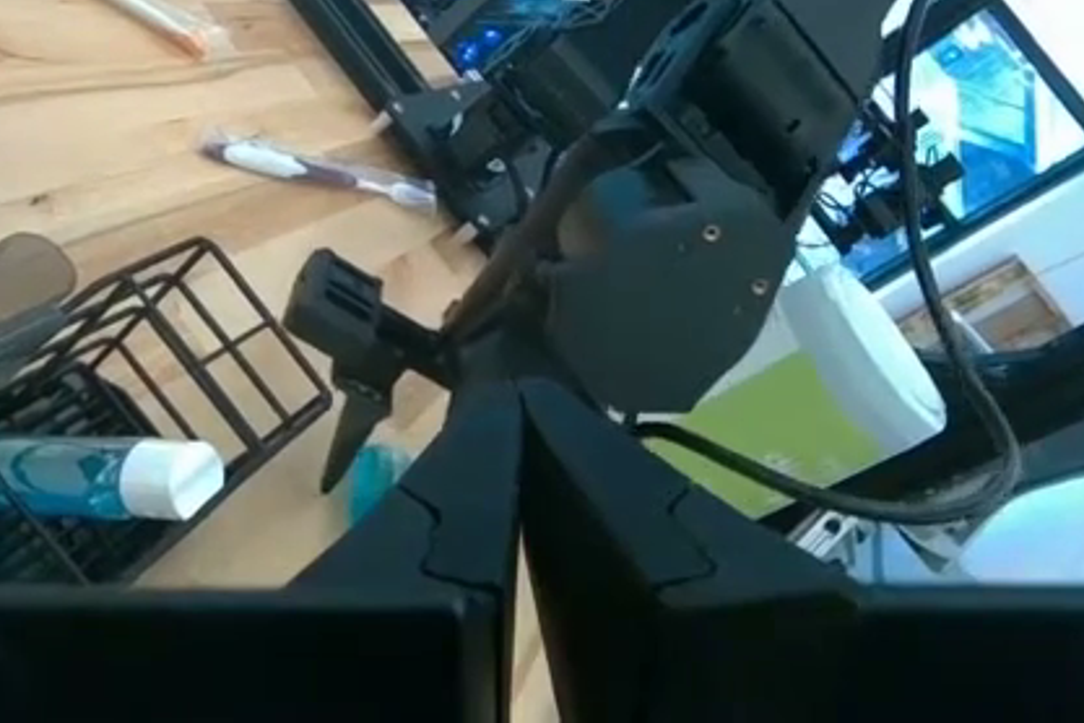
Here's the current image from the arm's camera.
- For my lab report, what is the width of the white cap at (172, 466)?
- 29mm
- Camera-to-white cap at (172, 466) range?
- 240mm
